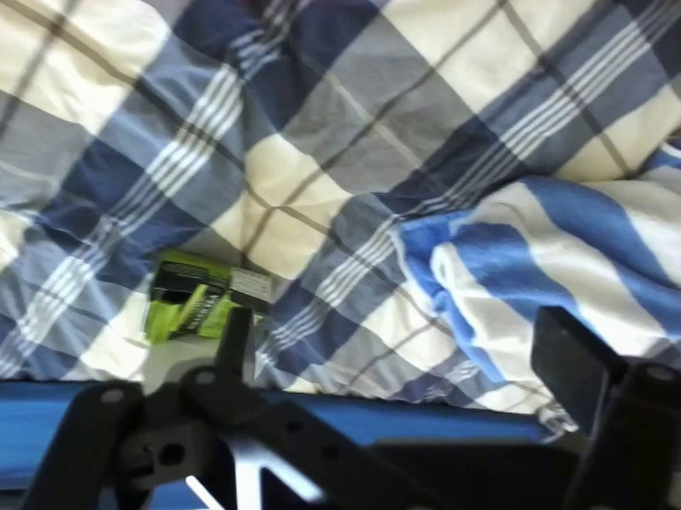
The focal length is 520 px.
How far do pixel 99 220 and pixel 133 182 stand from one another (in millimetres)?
67

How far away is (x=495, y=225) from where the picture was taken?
598 millimetres

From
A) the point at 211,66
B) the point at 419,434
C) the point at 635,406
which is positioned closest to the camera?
the point at 635,406

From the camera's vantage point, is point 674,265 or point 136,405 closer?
point 136,405

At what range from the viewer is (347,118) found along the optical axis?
21.50 inches

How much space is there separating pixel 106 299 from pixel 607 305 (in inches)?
23.96

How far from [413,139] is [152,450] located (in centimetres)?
50.6

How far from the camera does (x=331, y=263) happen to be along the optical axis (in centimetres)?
68.5

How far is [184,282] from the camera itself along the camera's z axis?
1.843ft

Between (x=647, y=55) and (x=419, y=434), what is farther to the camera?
(x=419, y=434)

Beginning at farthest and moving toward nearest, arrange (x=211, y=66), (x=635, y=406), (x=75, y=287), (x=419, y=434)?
(x=419, y=434) → (x=75, y=287) → (x=211, y=66) → (x=635, y=406)

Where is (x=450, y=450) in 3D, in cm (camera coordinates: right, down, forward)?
(2.0, 3.5, 9.5)

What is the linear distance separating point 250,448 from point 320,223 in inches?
21.81

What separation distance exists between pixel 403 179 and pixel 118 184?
1.035ft

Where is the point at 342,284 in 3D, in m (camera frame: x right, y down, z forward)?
(0.002, 0.040, 0.714)

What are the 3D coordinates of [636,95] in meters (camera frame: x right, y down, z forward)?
(0.316, -0.172, 0.587)

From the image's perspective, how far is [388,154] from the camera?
578mm

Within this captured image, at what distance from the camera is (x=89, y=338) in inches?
27.05

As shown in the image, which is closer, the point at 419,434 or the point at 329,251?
the point at 329,251

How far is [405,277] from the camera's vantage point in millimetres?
729

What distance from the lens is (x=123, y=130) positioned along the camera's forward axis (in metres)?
0.51

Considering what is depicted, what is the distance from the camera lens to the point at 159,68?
478 millimetres

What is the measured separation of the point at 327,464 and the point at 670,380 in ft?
0.27
